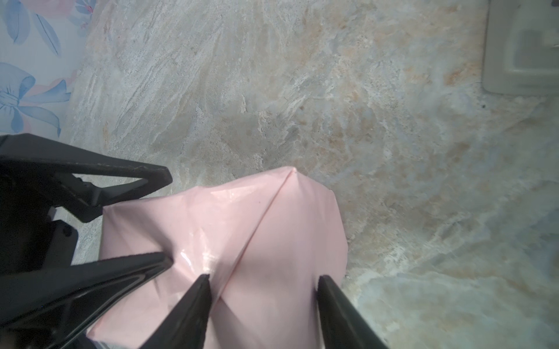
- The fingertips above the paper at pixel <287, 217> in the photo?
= no
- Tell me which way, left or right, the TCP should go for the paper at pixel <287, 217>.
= right
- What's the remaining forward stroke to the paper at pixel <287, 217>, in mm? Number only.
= 11
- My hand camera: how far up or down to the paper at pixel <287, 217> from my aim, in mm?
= up: 30
